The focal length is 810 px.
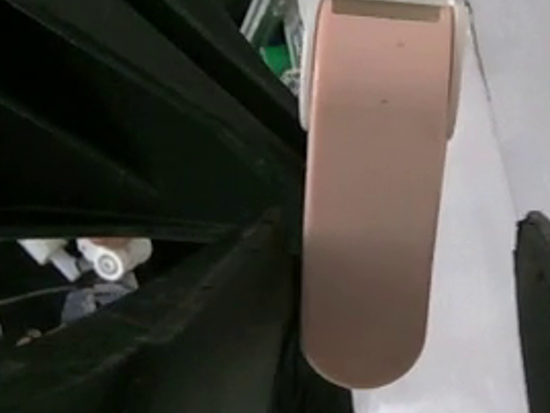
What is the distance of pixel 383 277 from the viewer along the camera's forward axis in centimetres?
13.3

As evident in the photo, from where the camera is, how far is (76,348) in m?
0.091

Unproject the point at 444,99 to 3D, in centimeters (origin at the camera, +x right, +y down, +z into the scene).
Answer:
(2.7, -1.7, 12.5)

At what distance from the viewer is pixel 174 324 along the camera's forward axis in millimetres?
96

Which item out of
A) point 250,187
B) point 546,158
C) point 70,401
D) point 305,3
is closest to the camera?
point 70,401

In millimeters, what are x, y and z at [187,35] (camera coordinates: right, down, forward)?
(-18, -35, 167)

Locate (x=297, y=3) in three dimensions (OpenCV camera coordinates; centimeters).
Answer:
(2.3, -21.6, 84.8)

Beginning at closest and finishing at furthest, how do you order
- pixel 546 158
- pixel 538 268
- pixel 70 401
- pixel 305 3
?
pixel 70 401, pixel 538 268, pixel 546 158, pixel 305 3

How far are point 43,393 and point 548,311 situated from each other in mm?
60

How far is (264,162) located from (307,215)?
1.00 inches

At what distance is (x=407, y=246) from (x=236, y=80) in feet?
0.185

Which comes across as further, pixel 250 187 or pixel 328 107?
pixel 250 187

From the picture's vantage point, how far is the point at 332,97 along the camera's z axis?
0.417ft

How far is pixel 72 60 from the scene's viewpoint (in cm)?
16.0

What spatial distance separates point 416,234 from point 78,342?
58 millimetres

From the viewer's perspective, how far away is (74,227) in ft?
0.574

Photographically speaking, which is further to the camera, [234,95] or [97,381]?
[234,95]

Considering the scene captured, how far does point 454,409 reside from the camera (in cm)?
60.7

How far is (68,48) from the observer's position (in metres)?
0.158

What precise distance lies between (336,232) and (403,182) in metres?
0.014

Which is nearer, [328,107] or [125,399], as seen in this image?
[125,399]

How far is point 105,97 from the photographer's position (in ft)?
0.529

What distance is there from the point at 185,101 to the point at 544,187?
30.9 centimetres
